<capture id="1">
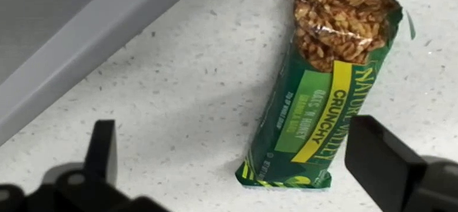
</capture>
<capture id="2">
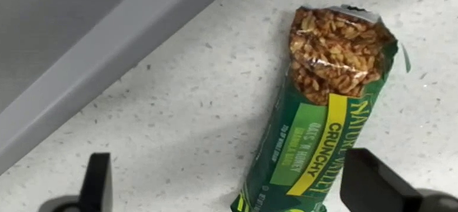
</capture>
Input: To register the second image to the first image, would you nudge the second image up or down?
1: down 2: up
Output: 2
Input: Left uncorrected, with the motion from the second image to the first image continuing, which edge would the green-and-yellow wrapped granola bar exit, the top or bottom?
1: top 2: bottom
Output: 1
